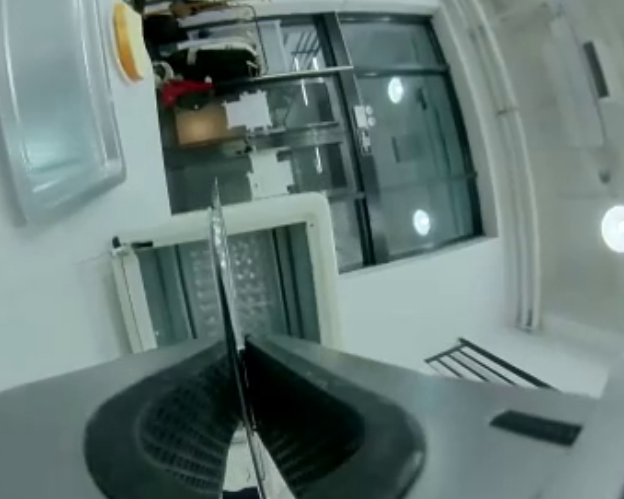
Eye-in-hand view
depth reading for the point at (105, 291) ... 0.25 m
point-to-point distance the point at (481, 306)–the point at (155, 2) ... 5.68 m
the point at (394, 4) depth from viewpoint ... 2.97 m
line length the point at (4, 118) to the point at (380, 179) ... 3.65 m
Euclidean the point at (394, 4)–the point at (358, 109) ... 1.67 m
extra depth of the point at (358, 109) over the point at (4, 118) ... 3.16 m
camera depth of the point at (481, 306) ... 3.84 m
